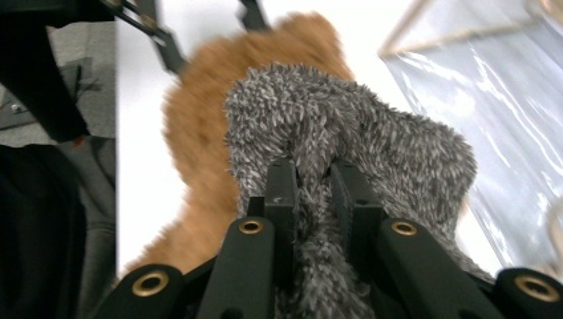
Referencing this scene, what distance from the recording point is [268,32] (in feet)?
0.62

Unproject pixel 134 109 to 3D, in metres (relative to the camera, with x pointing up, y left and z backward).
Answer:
(0.051, 0.150, -0.294)

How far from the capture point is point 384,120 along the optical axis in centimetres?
13.9

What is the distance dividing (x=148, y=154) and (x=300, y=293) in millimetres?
233

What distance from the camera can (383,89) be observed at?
296 mm

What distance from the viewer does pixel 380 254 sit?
0.07 m

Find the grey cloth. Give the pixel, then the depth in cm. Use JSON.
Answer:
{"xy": [345, 140], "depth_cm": 12.4}

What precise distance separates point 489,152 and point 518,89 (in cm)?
9.0

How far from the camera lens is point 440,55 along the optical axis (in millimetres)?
316

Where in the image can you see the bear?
[199,133]

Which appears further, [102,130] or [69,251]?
[102,130]

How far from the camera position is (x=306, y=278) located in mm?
77

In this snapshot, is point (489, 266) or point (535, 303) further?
point (489, 266)

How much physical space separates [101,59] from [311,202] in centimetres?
157.0

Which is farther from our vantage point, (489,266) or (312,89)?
(489,266)

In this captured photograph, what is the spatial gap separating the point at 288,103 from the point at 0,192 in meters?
0.32

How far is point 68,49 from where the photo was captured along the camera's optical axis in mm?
1376

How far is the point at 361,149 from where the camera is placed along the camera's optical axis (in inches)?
5.15

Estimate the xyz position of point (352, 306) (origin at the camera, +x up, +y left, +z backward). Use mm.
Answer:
(-37, -18, -73)
